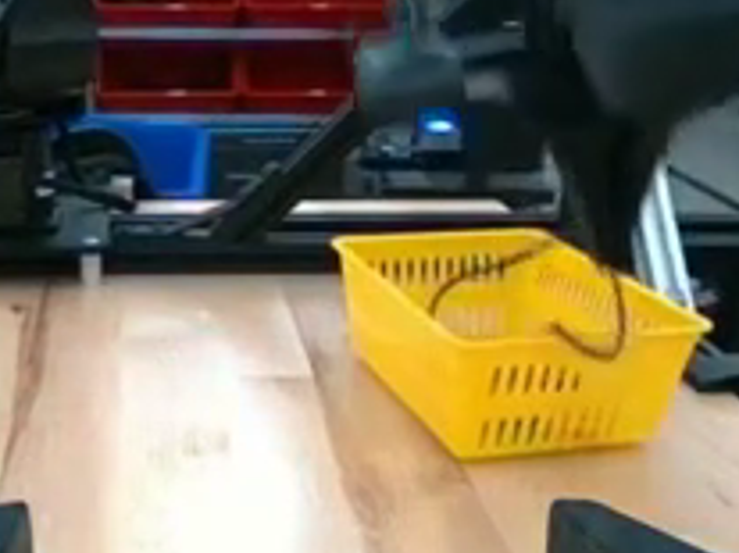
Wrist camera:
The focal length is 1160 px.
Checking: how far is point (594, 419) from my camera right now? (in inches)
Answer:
19.2
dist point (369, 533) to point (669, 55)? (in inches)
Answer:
7.4
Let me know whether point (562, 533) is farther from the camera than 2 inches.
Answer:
Yep
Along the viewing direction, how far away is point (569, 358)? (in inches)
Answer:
18.6
